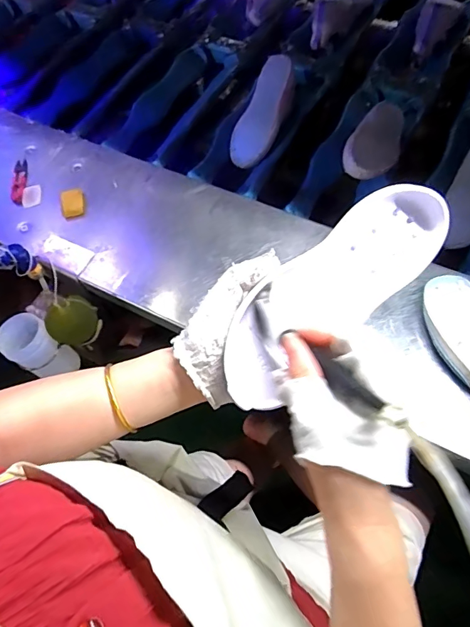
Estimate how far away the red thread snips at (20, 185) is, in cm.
75.5
